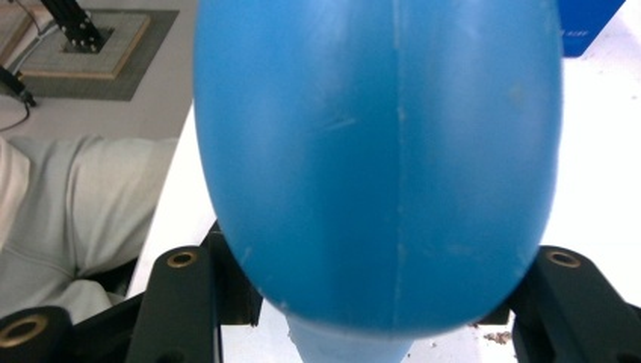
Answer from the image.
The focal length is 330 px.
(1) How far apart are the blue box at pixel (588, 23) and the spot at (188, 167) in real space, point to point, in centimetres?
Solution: Around 38.0 centimetres.
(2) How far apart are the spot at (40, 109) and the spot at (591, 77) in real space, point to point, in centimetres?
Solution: Around 162.6 centimetres.
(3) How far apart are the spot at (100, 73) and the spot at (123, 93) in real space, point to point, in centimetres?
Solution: Around 14.6 centimetres.
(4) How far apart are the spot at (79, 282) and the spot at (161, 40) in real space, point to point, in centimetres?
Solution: Around 134.2 centimetres.
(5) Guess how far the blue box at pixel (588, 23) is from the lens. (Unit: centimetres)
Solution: 29.8 centimetres.
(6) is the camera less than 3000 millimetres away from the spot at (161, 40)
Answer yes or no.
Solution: Yes
